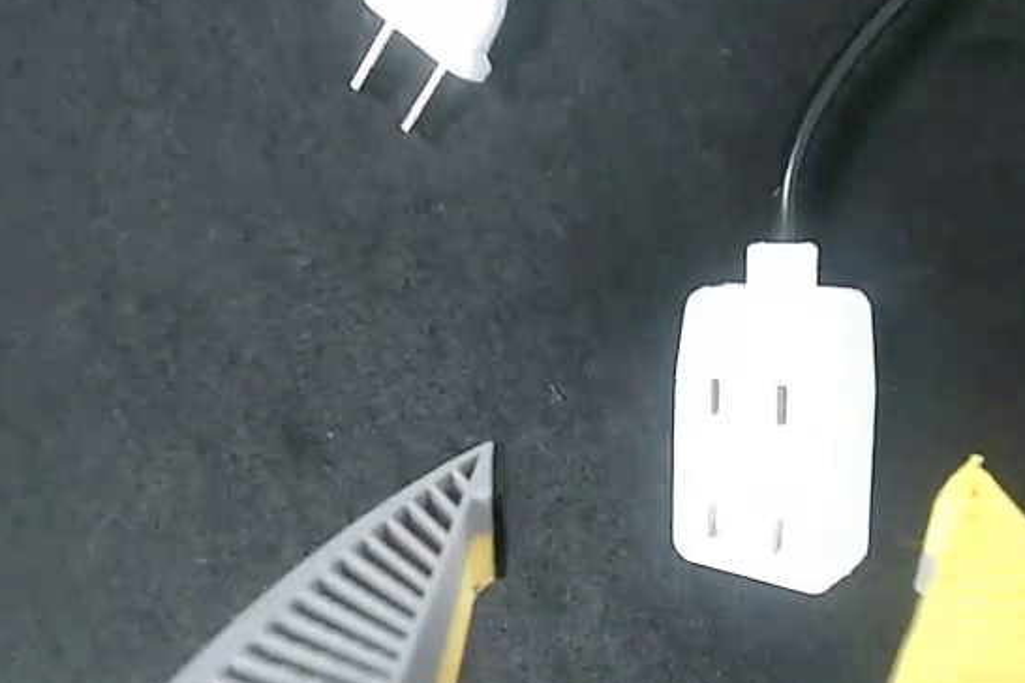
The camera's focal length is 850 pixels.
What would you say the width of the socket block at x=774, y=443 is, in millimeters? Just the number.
33
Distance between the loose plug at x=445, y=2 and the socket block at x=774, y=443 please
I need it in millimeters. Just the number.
95
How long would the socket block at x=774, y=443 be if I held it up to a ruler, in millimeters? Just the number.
58
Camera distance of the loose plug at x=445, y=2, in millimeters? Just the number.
150
